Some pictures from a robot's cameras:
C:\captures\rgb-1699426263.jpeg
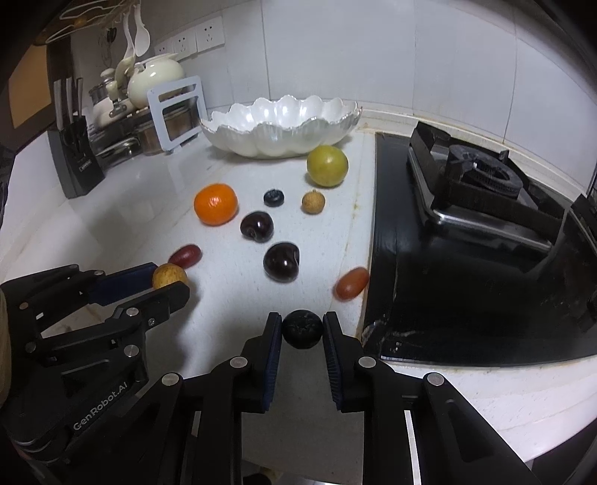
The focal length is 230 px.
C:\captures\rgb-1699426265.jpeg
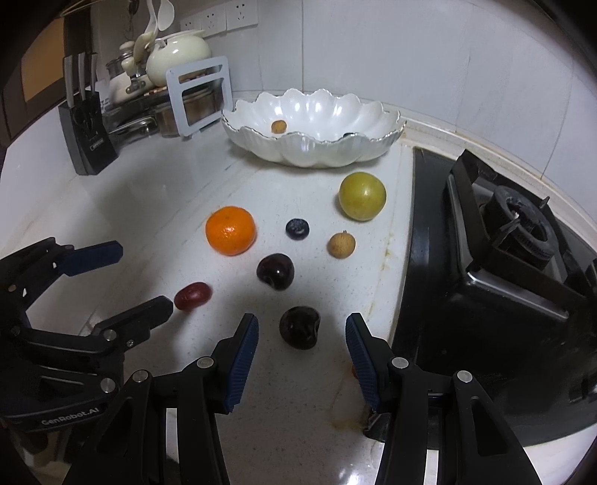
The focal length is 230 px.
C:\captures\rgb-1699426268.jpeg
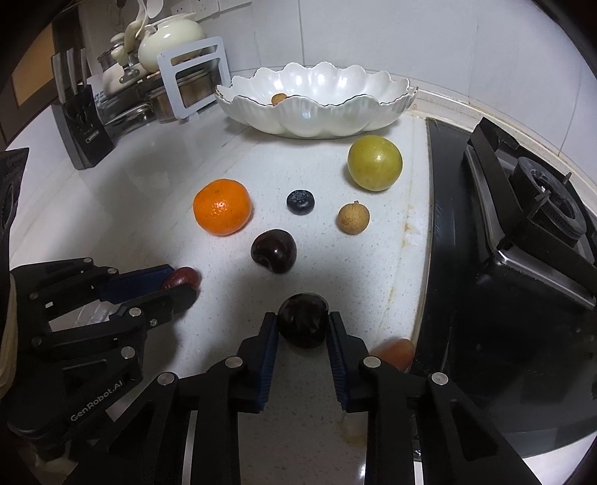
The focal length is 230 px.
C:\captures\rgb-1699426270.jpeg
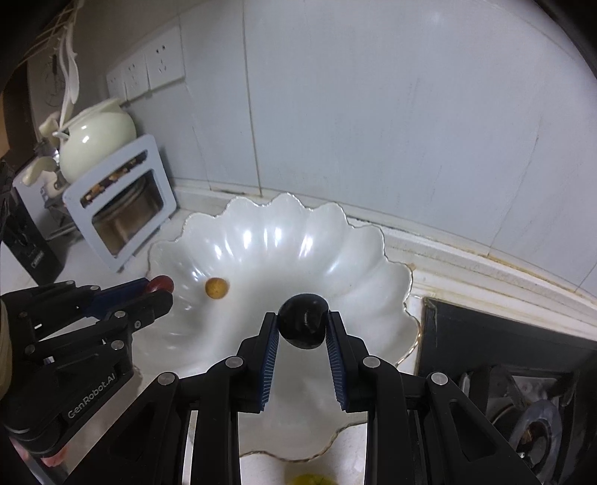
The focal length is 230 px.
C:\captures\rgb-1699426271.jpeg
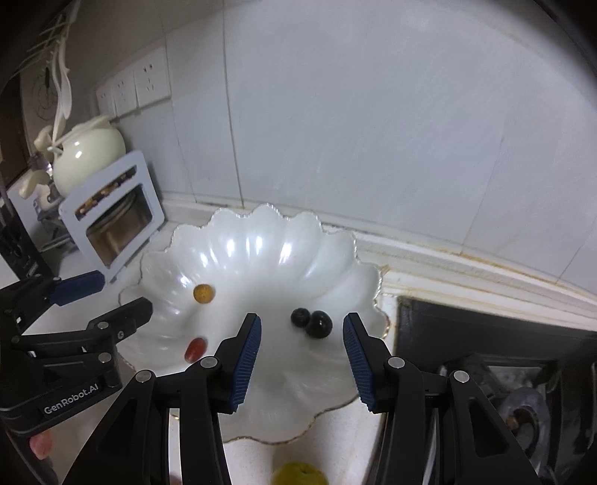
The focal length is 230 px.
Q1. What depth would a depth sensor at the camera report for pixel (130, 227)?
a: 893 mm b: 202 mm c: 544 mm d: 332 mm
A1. d

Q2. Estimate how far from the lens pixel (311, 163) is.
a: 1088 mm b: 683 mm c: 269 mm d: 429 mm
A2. c

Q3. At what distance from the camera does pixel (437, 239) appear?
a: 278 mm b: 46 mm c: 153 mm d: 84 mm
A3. a

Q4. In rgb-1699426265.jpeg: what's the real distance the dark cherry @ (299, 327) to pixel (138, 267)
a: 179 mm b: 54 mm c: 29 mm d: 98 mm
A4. a

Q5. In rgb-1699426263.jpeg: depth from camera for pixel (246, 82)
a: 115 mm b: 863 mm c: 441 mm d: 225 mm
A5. c

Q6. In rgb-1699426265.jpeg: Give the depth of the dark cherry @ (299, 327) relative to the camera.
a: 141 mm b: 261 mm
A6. a

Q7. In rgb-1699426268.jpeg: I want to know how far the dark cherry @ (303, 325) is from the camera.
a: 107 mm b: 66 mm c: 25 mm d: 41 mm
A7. a

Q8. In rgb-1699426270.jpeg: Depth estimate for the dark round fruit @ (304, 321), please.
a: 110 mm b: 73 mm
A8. a

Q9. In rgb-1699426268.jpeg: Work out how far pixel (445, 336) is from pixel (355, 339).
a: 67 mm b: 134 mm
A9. a

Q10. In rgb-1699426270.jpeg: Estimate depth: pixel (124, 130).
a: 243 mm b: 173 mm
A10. a

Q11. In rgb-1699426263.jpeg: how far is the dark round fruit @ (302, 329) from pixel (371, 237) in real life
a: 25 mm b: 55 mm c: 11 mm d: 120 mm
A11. d

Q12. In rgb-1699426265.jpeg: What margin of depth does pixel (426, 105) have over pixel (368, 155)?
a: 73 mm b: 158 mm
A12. a

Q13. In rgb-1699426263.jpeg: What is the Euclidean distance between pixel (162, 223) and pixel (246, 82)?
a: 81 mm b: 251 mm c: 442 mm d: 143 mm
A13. c

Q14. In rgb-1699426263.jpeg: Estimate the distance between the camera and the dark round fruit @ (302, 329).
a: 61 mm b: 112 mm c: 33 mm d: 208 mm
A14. b

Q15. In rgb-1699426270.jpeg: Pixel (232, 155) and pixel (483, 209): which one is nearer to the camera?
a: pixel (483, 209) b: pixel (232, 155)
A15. a

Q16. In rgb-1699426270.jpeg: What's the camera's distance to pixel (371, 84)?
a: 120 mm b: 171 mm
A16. b

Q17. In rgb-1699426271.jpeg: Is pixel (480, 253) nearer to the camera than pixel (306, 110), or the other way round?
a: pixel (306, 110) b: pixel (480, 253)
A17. a

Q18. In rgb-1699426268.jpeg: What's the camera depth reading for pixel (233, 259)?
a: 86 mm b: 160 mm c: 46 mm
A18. b

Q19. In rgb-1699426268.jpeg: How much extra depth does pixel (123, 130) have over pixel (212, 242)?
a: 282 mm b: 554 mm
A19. a

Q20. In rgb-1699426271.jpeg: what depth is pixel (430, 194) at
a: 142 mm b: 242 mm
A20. b

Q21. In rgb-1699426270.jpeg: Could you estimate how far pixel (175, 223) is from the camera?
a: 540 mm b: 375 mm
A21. b

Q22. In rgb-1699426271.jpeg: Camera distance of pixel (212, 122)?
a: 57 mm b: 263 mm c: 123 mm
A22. b

